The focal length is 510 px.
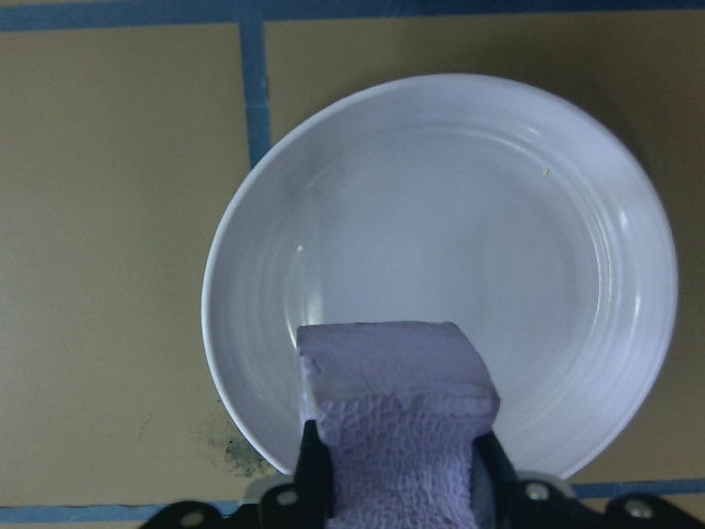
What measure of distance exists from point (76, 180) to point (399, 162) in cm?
14.0

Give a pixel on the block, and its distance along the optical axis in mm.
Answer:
(396, 412), 136 mm

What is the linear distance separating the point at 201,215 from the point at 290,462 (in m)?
0.120

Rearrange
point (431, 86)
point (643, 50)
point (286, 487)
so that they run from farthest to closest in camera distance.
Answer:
point (643, 50) → point (431, 86) → point (286, 487)

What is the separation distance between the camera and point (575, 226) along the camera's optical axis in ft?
0.738

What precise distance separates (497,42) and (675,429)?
0.699ft

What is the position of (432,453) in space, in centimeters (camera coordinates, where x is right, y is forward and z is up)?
(2.0, 13.9, -5.2)

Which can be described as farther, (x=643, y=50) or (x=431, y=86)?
(x=643, y=50)

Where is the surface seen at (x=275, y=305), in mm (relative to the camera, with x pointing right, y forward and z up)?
(-37, 230, -20)

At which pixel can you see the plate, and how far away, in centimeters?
(463, 222), 22.6 centimeters

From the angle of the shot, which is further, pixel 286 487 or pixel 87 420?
pixel 87 420

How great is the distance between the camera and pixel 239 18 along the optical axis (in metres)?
0.205

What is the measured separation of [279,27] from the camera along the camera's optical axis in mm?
206

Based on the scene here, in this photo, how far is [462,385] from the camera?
141 millimetres

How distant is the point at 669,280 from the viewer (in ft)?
0.693

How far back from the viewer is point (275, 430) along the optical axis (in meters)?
0.236

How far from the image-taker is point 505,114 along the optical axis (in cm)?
20.0

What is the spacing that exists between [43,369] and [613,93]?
11.41 inches

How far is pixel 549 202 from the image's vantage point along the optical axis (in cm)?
22.3
